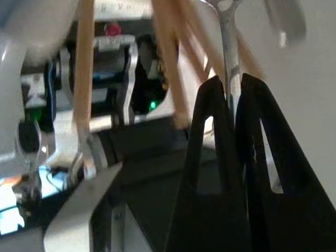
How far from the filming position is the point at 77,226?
40.7 centimetres

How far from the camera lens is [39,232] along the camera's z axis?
39.5 centimetres

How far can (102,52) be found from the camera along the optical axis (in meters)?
0.683

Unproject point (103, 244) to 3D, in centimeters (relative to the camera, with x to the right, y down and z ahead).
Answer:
(-8.3, 15.3, 46.7)

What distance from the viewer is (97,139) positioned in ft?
1.688

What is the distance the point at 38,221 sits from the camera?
398 mm

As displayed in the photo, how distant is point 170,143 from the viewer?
20.62 inches

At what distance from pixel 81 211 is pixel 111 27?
1.083ft

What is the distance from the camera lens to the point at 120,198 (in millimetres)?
429

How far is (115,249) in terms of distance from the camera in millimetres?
482

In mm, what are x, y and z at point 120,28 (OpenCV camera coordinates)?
(-85, -175, 621)

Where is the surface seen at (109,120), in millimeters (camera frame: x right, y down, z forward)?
(-130, -14, 807)

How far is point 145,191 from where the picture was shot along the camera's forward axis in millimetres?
435
